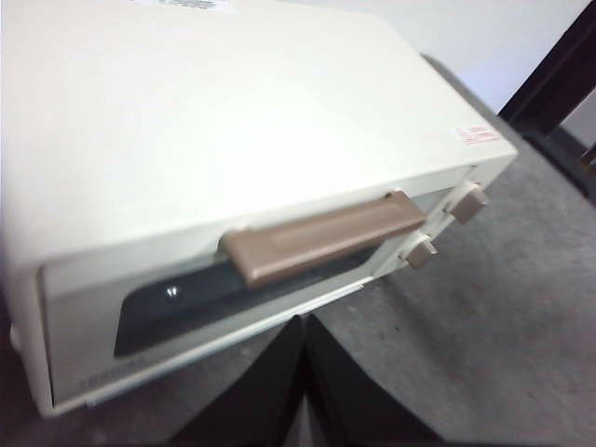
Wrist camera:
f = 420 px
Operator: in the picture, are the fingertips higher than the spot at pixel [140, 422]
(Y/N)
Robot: Y.
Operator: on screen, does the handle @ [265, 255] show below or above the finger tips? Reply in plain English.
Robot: In the picture, the handle @ [265, 255] is above the finger tips.
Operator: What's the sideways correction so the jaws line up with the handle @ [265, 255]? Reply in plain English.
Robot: The lateral offset of the handle @ [265, 255] from the gripper fingertips is 0.020m left.
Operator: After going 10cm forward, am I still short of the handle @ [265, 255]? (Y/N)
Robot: N.
